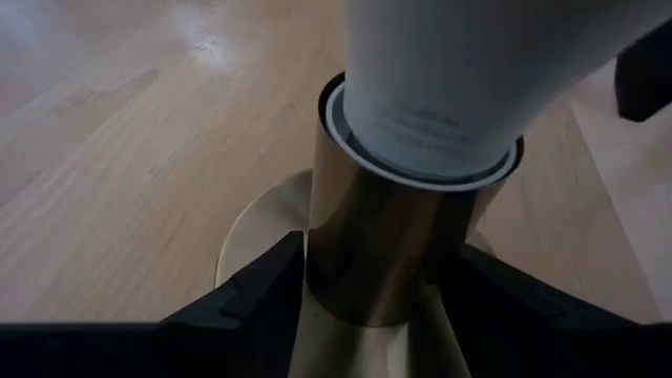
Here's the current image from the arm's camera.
1. Quick one: point (533, 226) or point (575, 306), which is farther out from the camera?
[A] point (533, 226) [B] point (575, 306)
[A] point (533, 226)
2. Depth to the bulb at (441, 72), please.
[A] 5.0 centimetres [B] 2.4 centimetres
[A] 5.0 centimetres
3. Please determine how far apart point (575, 306) and point (398, 216) are.
[A] 3.7 centimetres [B] 1.8 centimetres
[A] 3.7 centimetres
